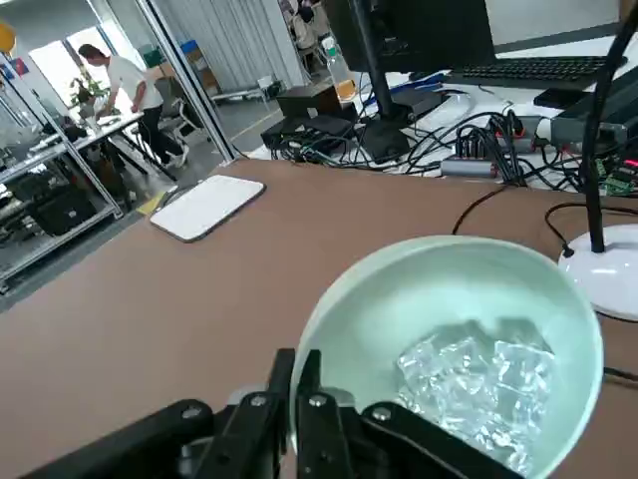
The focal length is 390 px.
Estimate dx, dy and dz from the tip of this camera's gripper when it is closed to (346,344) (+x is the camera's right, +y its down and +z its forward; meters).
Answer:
(0.020, -0.007, 0.015)

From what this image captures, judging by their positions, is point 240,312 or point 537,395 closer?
point 537,395

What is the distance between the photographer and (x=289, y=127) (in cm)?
112.5

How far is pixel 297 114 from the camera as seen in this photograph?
1.151 meters

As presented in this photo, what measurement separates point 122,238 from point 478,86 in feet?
3.400

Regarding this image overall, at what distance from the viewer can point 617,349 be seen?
351 millimetres

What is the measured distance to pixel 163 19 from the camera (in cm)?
106.3

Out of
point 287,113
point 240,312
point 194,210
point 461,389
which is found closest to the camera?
point 461,389

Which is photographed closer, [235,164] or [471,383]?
[471,383]

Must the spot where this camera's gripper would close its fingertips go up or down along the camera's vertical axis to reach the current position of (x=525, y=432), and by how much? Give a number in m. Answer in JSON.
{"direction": "down", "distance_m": 0.025}

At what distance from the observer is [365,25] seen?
88.1 centimetres

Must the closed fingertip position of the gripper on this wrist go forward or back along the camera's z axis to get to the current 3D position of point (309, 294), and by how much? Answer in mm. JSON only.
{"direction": "forward", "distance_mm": 416}

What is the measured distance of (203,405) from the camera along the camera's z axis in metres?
0.107

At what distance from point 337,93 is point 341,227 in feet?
2.110

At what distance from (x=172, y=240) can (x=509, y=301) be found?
0.874 meters

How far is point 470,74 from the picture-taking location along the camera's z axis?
41.58 inches

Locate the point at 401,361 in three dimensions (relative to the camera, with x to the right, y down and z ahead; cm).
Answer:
(3.8, 5.4, 18.0)

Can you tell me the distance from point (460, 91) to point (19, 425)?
1142 millimetres

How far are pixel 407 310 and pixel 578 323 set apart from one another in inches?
2.51

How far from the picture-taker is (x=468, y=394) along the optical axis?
16.8 cm

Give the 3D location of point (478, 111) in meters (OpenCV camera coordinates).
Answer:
(0.360, -0.304, 0.874)

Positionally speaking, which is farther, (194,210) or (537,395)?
(194,210)

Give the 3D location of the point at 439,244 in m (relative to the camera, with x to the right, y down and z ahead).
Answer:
(0.045, 0.000, 0.147)

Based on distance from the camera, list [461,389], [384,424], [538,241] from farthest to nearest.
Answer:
[538,241] → [461,389] → [384,424]

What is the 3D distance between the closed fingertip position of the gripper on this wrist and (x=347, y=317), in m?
0.030

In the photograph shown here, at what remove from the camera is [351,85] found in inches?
47.55

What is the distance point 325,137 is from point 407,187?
330 mm
